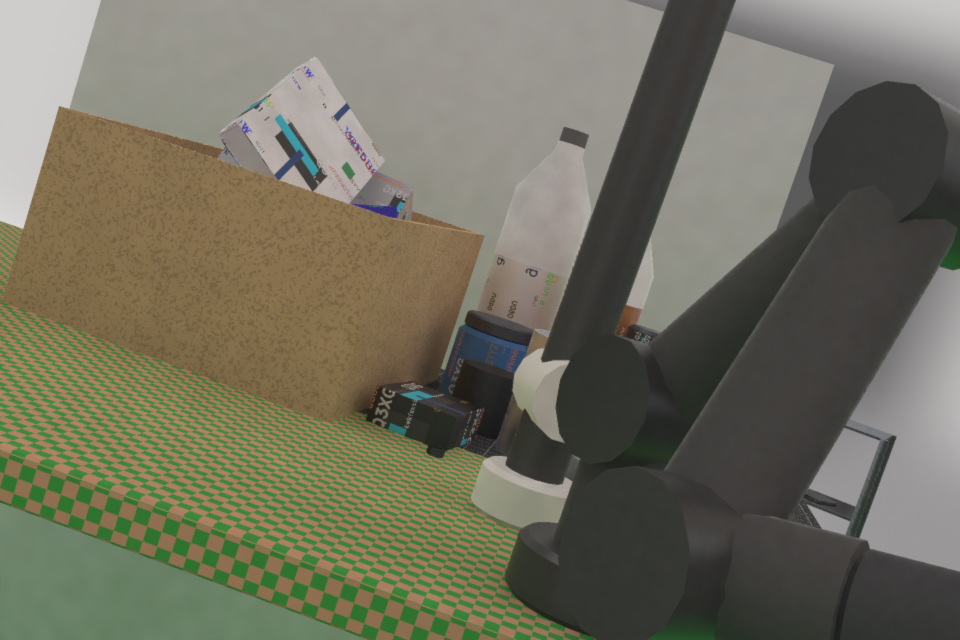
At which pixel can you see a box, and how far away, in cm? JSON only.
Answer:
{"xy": [424, 414], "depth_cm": 99.9}

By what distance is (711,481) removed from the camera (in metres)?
0.496

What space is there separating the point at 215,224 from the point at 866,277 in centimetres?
58.7

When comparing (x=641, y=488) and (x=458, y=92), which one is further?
(x=458, y=92)

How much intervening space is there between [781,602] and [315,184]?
2.451 ft

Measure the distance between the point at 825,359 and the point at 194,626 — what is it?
145.3cm

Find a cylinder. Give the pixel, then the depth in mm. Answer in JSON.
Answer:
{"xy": [485, 393], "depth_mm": 1107}

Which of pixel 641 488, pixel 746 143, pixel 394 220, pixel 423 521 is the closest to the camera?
pixel 641 488

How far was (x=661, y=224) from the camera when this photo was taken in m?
1.663

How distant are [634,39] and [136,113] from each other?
720 mm

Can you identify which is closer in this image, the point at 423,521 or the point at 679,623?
the point at 679,623

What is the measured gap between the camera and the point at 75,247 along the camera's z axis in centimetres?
99.4

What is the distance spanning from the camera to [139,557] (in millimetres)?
1784

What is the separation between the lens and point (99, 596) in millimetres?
1795

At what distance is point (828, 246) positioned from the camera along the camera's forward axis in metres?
0.545

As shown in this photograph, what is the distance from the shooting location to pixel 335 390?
959 millimetres

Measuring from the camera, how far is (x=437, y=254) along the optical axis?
113.6 cm

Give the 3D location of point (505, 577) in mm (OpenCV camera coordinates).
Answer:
(15, 148, 692)

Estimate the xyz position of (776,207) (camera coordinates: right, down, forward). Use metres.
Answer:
(0.404, -0.153, 1.643)
